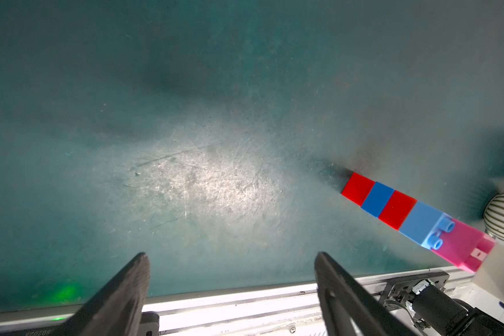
Prompt: Current distance from fingertips to the red block at column 400, row 204? Use centimetres. Number only.
Response: 17.8

